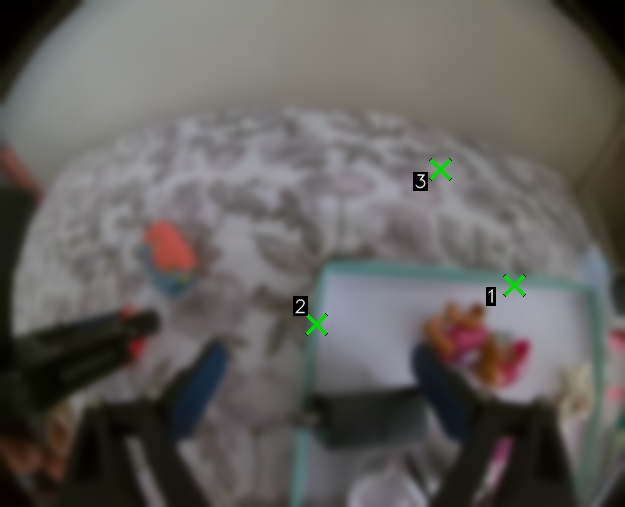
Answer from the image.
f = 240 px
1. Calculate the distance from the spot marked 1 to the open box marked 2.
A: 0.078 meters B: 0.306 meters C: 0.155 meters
C: 0.155 meters
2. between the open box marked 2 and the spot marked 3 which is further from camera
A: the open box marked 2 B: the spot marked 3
B: the spot marked 3
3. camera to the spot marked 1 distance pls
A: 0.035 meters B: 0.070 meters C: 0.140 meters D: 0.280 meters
C: 0.140 meters
